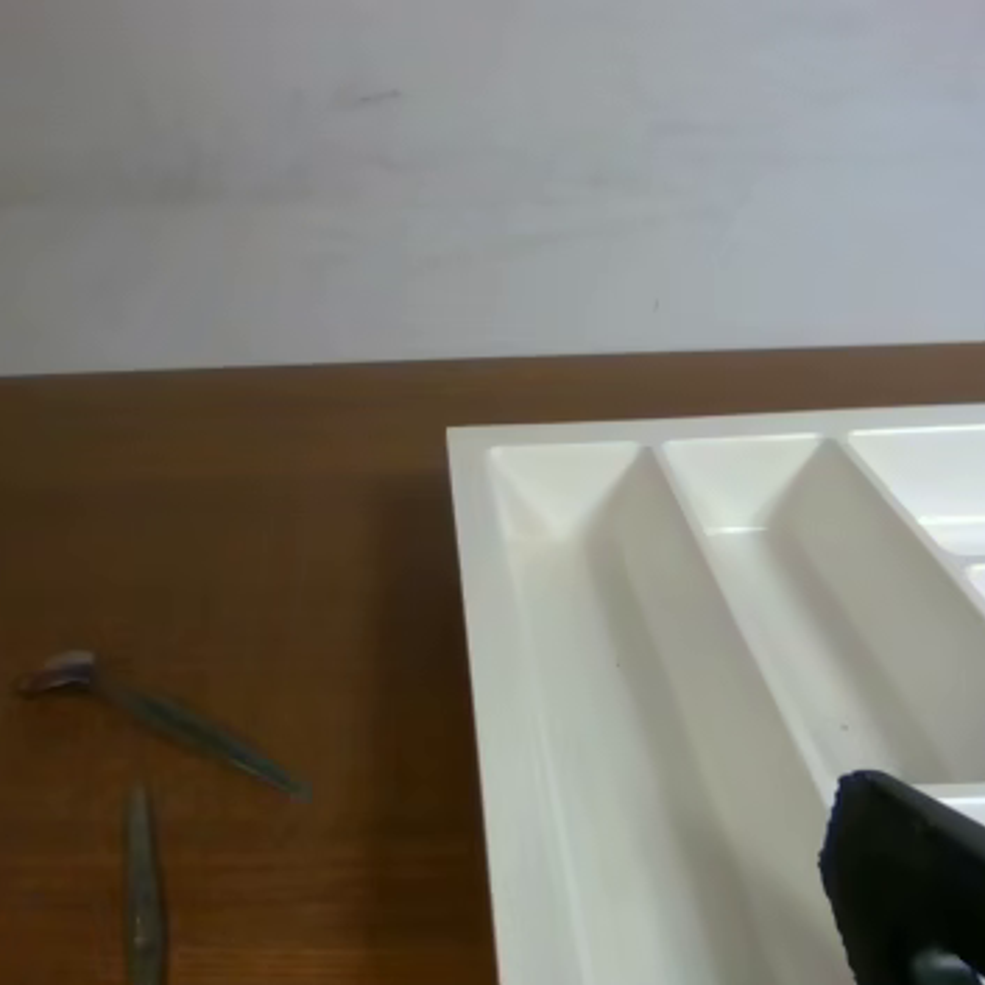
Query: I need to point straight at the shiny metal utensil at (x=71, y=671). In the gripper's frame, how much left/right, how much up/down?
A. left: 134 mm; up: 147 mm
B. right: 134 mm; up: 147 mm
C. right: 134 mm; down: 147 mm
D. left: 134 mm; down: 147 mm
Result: D. left: 134 mm; down: 147 mm
